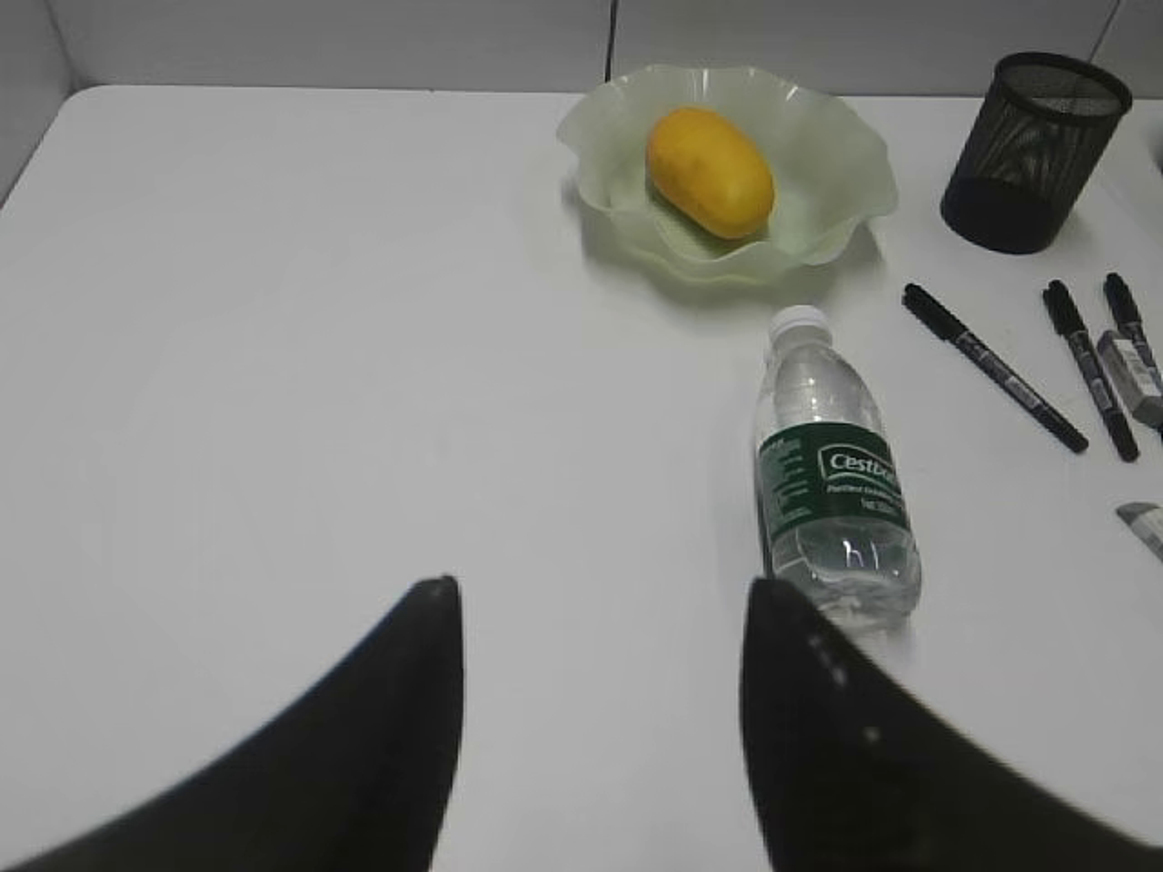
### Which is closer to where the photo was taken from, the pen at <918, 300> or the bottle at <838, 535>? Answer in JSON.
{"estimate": "bottle"}

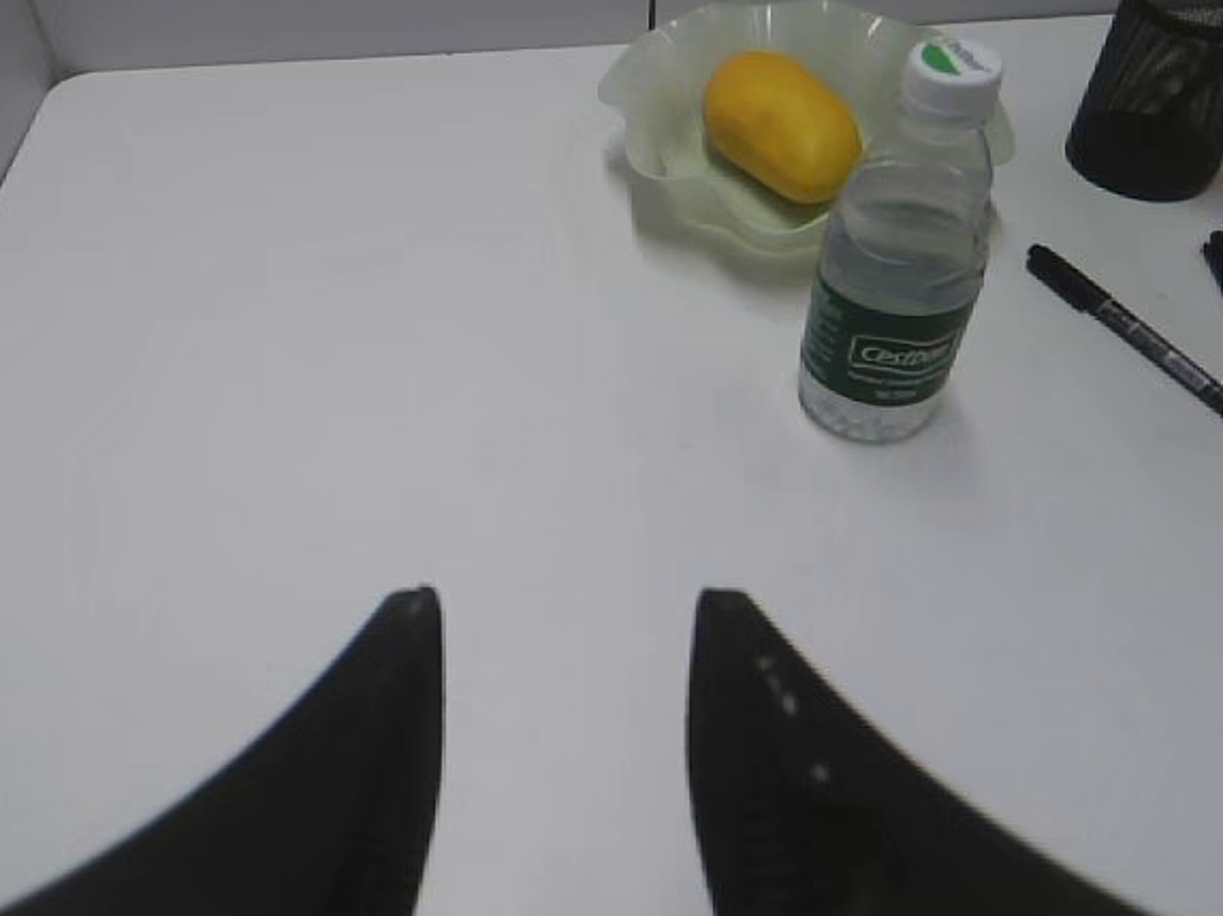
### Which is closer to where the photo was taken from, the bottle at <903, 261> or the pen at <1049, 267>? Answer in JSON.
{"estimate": "bottle"}

